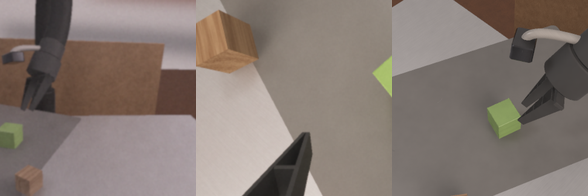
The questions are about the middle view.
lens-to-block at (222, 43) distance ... 9.4 inches
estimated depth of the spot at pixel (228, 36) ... 9.5 inches
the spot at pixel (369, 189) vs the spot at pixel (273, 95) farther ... the spot at pixel (273, 95)
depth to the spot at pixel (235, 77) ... 11.0 inches
